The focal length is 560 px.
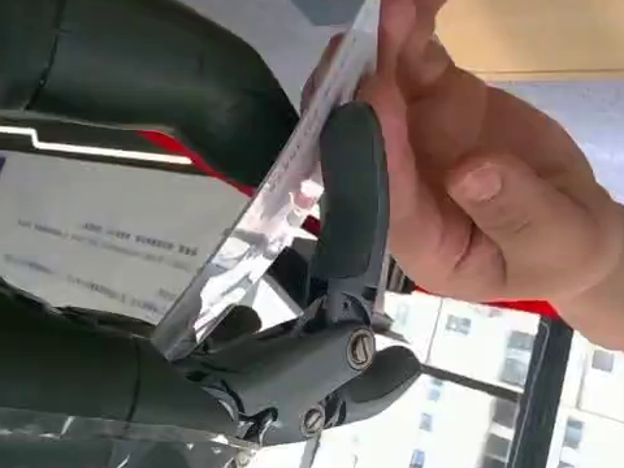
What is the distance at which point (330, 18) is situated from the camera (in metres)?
2.013

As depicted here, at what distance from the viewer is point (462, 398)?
344.6cm

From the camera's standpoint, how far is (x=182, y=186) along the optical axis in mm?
3688

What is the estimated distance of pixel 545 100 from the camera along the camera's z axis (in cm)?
216.2

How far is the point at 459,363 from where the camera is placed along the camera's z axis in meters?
3.513

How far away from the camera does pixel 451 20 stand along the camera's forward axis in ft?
1.696

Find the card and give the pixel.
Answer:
(255,252)

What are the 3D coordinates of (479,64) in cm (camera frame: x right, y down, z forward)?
(17.6, -17.8, 58.2)

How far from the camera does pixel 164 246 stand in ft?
11.839

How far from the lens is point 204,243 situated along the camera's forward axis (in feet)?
11.409

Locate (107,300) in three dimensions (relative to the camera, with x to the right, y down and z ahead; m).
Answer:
(-1.329, 0.434, 3.689)
